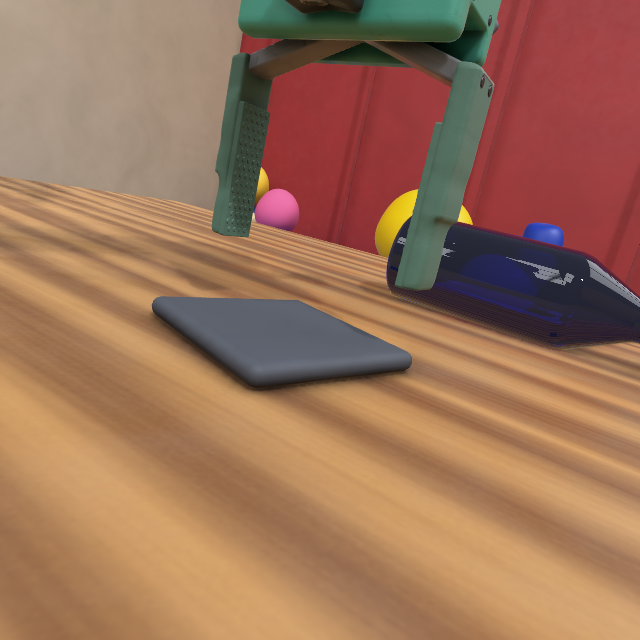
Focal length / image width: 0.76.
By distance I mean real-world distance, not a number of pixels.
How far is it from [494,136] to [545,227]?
2.338 ft

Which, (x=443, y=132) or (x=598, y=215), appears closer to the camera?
(x=443, y=132)

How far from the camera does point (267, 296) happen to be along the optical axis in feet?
1.07

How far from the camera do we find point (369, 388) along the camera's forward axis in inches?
7.87

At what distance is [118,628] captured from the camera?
0.249ft

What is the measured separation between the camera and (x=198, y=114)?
336.7cm

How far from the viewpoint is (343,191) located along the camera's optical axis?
3.16 meters

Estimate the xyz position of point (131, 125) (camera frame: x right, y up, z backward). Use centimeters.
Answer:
(-114.6, 118.3, -298.2)

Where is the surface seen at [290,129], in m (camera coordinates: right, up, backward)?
(-0.200, 1.295, -3.333)

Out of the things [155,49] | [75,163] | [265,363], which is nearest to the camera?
[265,363]

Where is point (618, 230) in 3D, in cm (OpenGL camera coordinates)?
(145.0, 43.5, -238.3)

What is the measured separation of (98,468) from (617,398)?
0.855 ft

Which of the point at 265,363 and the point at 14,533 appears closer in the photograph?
the point at 14,533

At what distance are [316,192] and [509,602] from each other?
3.30 m

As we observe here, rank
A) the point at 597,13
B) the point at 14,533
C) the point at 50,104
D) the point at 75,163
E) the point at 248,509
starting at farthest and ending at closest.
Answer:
the point at 75,163, the point at 50,104, the point at 597,13, the point at 248,509, the point at 14,533

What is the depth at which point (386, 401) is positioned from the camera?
0.624ft

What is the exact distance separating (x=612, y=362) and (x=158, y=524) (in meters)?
0.35

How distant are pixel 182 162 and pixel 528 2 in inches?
88.86

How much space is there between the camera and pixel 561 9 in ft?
7.95

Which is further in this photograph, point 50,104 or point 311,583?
point 50,104

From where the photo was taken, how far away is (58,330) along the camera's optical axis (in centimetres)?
19.0

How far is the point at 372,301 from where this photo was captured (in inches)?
15.32

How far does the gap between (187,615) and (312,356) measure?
11.8 cm
